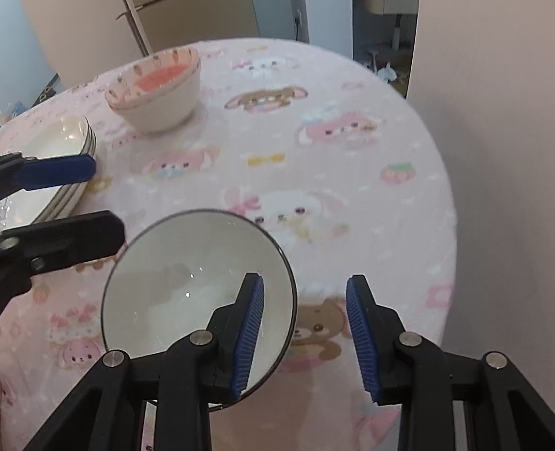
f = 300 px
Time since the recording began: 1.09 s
1. Estimate, in the real 3D scene, the distance from the point seen at (545,125) to the pink-lined bowl seen at (156,96). Use mm. Leave out the unit.
409
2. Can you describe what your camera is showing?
Dark gripper parts reach over a table with a pale cloth printed with cartoon animals, where a white oval dish with a dark rim sits near other dishes.
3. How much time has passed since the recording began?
1.09 s
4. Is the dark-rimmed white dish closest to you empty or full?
It looks empty.
5. What is the Euclidean distance between the white bowl seen at (187,284) and the point at (310,324), in mm? Leave out the unit.
87
6. What's the depth to the white bowl seen at (187,284), in mm? Leave out the unit.
196
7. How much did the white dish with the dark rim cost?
I can't tell its price from the photo.
8. How much farther into the scene does the point at (488,316) lie than the table seen at (352,125), in mm? Leave out the unit.
103
